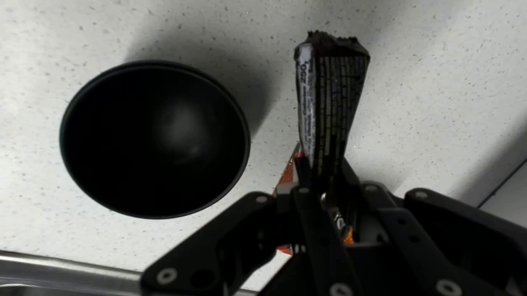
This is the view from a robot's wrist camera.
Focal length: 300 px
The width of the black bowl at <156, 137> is 11.9 cm.
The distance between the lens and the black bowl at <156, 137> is 25.5 cm.
